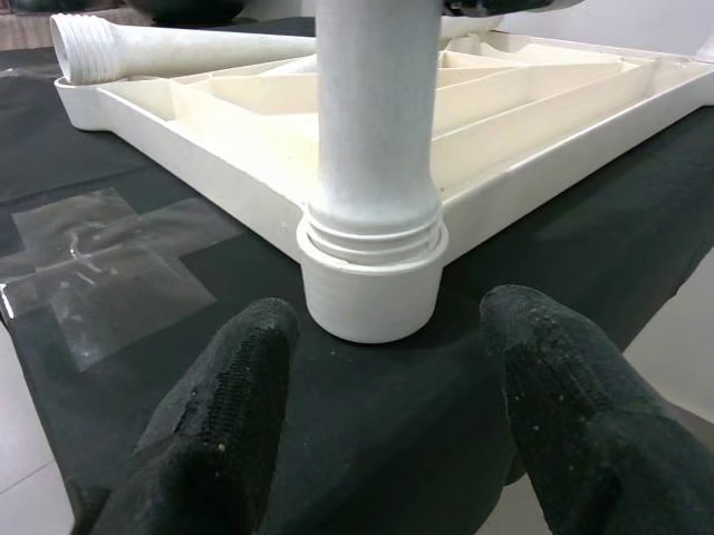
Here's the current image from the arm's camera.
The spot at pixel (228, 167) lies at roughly 21.3 centimetres from the camera.
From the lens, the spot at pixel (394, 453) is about 13.8 centimetres away.
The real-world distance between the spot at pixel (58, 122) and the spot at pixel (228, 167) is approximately 24.6 centimetres.
